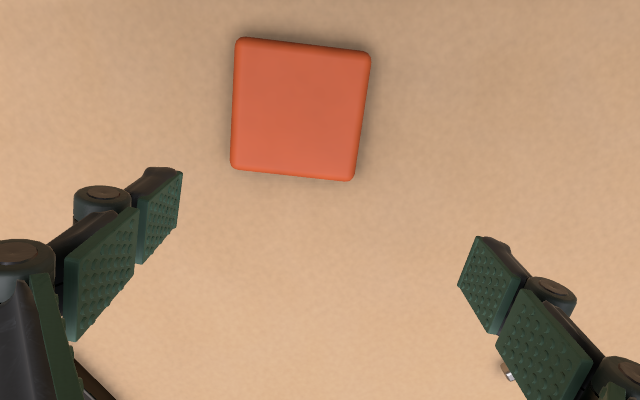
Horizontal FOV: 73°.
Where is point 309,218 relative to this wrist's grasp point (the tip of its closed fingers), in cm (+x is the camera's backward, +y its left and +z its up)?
(-13.2, 1.0, 0.2)

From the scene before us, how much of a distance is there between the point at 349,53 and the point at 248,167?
0.306 ft

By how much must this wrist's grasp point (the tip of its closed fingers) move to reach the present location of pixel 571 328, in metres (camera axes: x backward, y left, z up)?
(0.048, -0.068, -0.021)

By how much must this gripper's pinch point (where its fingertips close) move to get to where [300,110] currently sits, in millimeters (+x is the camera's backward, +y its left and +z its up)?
(-92, 15, 70)

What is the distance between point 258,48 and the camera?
25.0 cm

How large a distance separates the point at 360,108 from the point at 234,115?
0.077 meters

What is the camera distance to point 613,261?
314mm

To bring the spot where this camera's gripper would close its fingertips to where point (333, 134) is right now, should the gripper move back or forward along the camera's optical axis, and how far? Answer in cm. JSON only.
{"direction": "forward", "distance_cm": 9.7}

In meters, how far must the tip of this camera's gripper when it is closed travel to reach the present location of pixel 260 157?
0.118

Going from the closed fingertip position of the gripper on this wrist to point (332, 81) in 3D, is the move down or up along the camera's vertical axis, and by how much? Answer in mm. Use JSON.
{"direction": "up", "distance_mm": 86}

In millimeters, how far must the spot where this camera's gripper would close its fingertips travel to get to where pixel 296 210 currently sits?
132

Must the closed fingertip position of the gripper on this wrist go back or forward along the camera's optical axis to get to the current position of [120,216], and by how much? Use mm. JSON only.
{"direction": "back", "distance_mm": 47}

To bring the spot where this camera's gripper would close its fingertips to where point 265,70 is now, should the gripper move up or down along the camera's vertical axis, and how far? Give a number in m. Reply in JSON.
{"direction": "up", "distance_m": 0.092}

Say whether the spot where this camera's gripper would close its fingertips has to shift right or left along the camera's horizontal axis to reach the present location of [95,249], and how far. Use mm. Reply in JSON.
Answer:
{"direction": "left", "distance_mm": 58}

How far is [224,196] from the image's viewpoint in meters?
0.296

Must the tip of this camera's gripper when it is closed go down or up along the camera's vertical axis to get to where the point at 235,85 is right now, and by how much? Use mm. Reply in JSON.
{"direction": "up", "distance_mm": 84}

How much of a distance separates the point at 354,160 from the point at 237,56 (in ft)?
0.310

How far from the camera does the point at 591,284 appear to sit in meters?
0.321

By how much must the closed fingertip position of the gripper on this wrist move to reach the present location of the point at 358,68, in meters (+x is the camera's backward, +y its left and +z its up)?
(-0.084, -0.020, 0.093)

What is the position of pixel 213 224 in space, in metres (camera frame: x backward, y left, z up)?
(-0.303, 0.075, -0.017)
